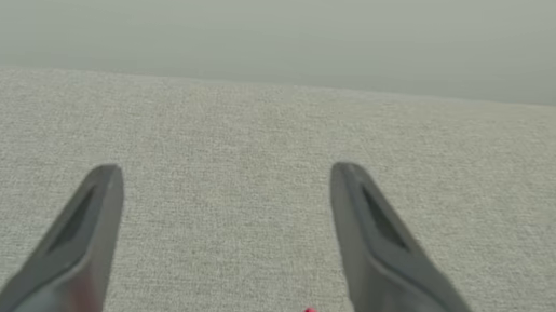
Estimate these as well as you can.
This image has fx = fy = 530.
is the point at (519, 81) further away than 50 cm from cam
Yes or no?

Yes

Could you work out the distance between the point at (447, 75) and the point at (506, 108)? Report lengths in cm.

Roughly 25.1 cm

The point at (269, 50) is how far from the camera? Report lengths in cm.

Roughly 70.1 cm

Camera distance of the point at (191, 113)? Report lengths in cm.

Roughly 39.8 cm

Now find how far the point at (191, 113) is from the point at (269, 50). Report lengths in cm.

Roughly 32.7 cm

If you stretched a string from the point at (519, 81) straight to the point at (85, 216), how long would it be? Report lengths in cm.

Roughly 76.8 cm

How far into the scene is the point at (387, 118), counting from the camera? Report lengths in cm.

Roughly 43.8 cm

